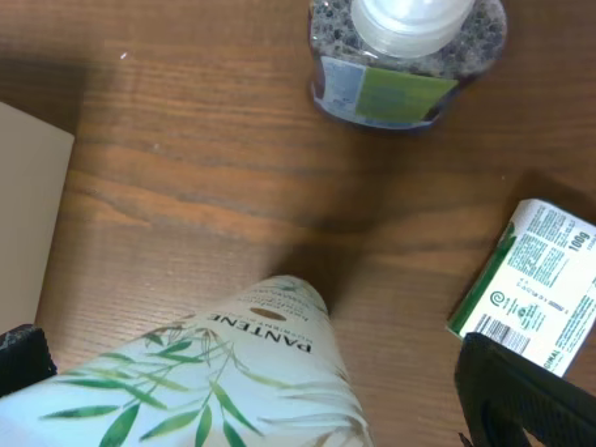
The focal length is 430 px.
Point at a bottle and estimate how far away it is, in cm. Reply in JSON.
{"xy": [405, 30], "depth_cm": 15.0}
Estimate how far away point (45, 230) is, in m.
0.286
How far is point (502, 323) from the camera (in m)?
0.219
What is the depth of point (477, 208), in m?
0.252
